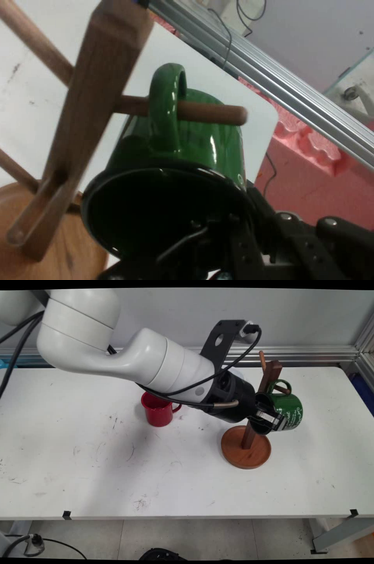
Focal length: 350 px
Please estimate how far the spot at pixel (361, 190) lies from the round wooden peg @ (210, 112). ~1012 mm
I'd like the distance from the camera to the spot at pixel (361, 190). ~1030 mm
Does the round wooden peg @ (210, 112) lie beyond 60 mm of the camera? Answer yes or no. yes
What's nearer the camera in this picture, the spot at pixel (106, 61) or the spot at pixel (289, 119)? the spot at pixel (106, 61)
